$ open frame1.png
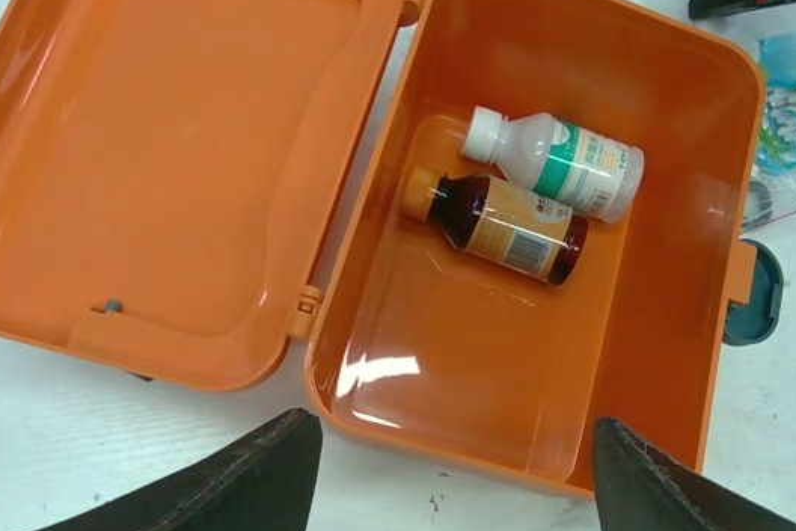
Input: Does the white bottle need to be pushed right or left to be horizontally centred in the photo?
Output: left
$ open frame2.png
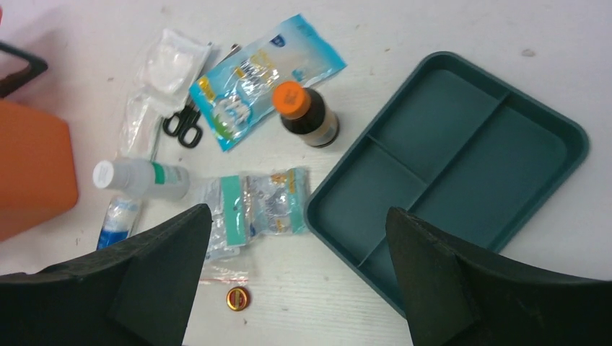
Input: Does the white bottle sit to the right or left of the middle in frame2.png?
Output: left
